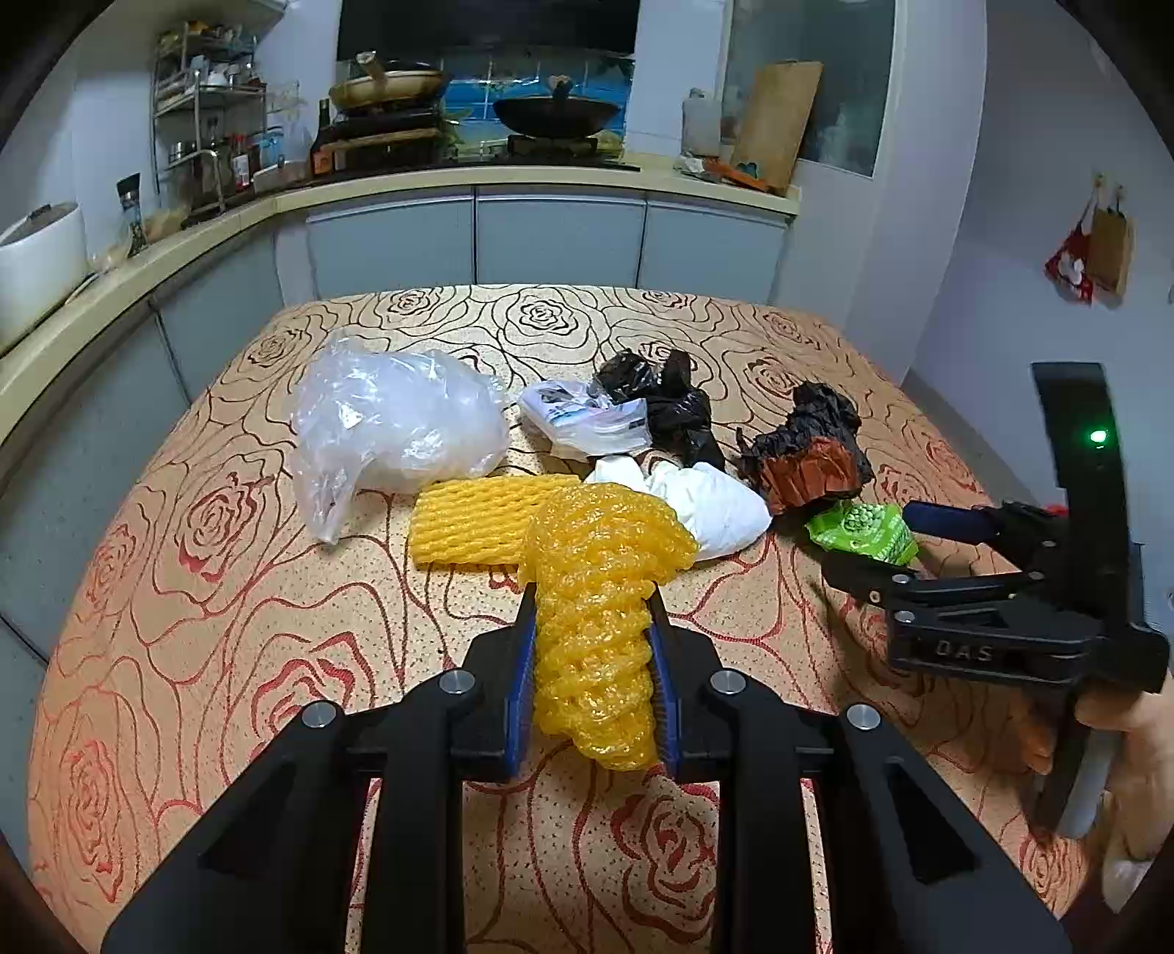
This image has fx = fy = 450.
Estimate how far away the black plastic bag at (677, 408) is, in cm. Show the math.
Physical span ≈ 8.5 cm
Endpoints: (628, 351), (725, 463)
Span in pixels = √((725 − 628)² + (463 − 351)²) = 148 px
Depth = focal length × physical span ÷ span in pixels = 450 × 8.5 ÷ 148 = 25.8 cm
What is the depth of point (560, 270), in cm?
89.9
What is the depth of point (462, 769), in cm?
6.3
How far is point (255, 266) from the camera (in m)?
0.612
